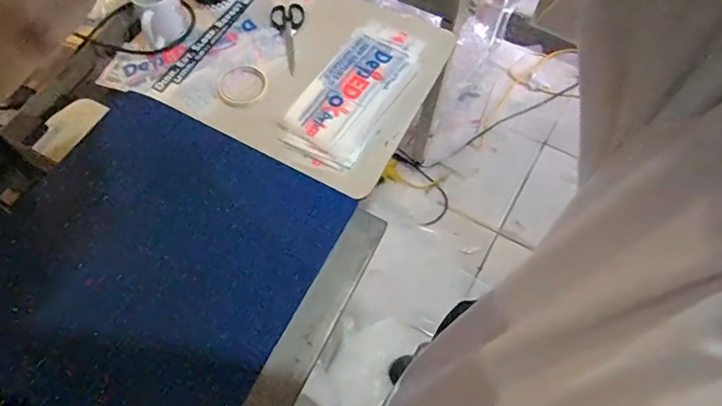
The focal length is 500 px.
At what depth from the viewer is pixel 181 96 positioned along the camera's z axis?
0.864 m

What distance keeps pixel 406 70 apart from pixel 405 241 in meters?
0.765

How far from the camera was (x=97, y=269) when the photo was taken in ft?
2.308

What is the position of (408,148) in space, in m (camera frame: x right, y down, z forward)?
(0.153, -0.183, 1.665)

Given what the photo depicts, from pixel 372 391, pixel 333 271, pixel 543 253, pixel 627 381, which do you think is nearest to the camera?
pixel 627 381

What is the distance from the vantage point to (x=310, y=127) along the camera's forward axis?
82.0cm

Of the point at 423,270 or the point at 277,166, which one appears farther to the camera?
the point at 423,270

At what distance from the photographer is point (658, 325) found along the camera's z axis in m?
0.207

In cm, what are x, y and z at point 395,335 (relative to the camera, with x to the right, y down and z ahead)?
(9.5, 38.3, 147.3)

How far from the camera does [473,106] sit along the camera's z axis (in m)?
1.793

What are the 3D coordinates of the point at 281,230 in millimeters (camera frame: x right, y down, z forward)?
(-119, 40, 732)

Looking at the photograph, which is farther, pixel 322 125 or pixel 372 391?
pixel 372 391

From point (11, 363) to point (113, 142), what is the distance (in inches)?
13.35

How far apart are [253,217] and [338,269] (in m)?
0.191

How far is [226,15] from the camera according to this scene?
935 millimetres

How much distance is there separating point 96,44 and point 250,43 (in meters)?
0.287

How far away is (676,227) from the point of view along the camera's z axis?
207 mm

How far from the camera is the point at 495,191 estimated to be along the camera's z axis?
1.698 m

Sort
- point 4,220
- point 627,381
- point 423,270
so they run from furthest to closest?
point 423,270 > point 4,220 > point 627,381

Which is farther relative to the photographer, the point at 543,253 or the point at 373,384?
the point at 373,384

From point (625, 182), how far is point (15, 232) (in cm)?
77.9

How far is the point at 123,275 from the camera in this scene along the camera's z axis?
70.9 centimetres

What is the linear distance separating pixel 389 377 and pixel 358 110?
857 mm
